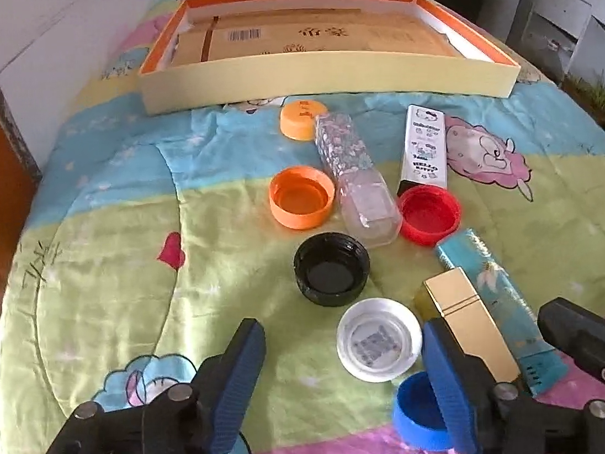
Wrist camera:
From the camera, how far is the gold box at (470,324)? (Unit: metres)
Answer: Somewhere near 0.115 m.
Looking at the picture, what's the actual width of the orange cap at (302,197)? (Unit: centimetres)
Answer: I'd say 3.1 cm.
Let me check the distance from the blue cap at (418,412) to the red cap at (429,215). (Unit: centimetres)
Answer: About 9.3 cm.
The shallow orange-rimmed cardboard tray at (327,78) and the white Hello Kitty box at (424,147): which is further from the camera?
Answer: The farther one is the shallow orange-rimmed cardboard tray.
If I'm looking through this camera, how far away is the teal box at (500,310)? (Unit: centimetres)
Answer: The depth is 12.7 cm.
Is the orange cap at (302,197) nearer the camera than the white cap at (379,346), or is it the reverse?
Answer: It's the white cap.
